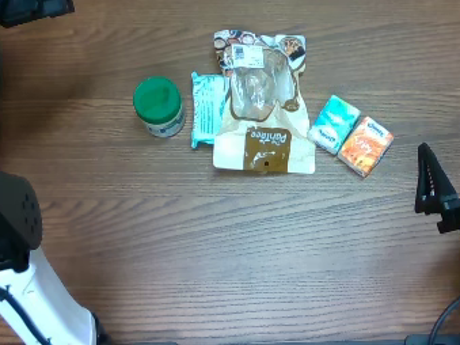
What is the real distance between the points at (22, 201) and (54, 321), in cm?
16.0
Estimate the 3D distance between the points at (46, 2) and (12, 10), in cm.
3.7
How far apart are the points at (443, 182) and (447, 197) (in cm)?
2.0
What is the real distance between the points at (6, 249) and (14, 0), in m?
0.281
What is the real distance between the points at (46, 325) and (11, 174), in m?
0.187
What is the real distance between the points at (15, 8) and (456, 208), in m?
0.520
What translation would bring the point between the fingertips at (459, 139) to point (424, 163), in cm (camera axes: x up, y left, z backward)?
-2.8, 4.6, 1.6
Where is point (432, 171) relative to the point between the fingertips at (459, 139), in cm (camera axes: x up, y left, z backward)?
-3.5, 4.4, 4.2
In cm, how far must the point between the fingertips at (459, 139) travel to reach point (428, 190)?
7.4
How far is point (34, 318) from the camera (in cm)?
58.5
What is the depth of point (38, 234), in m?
0.532
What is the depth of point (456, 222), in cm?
67.9
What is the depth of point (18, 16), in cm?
65.9
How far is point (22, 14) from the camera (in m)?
0.659
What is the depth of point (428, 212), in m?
0.696
